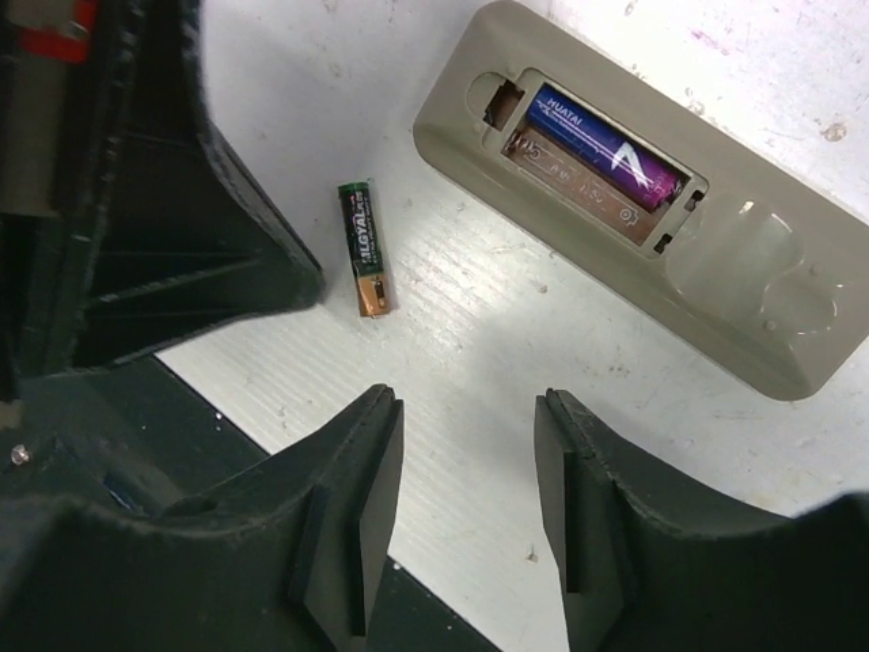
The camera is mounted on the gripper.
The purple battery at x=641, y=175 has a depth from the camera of 0.151 m.
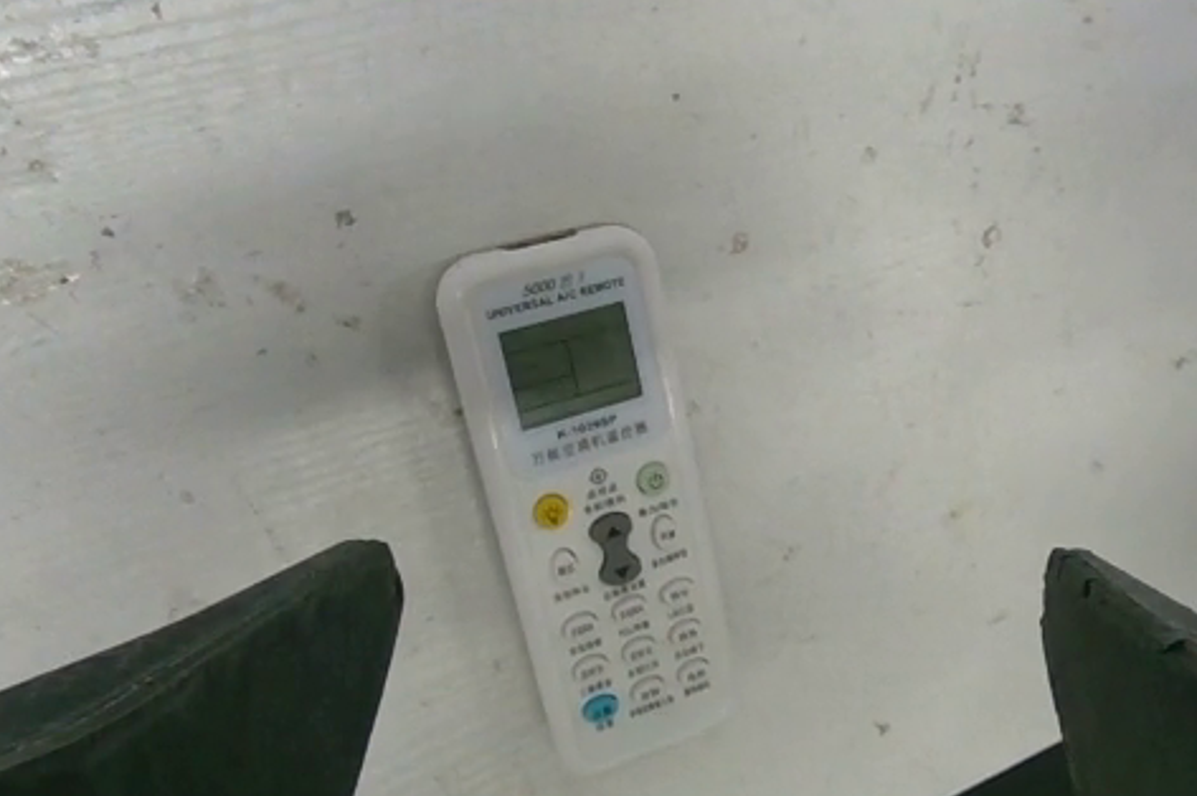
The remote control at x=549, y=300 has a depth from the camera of 0.238 m.
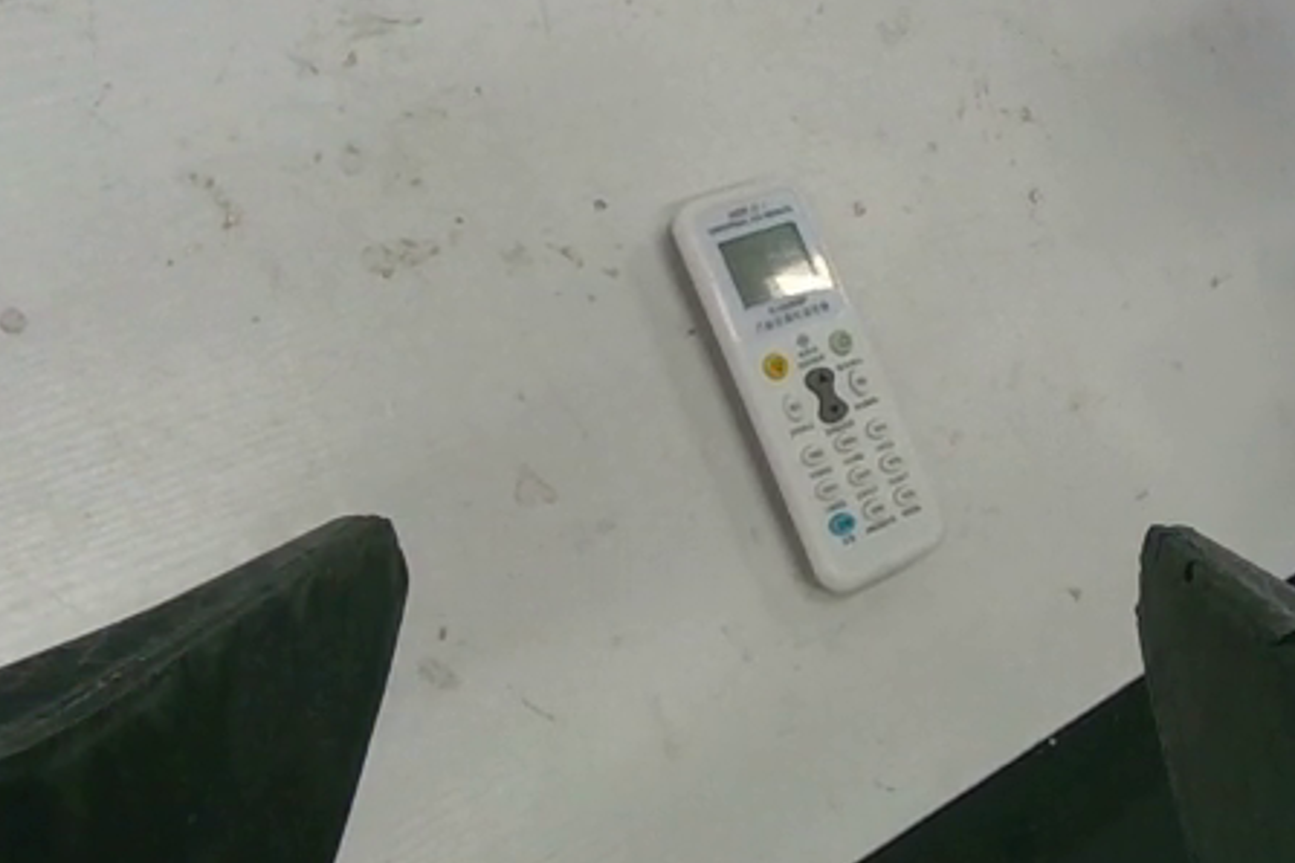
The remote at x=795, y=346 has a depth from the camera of 0.397 m.
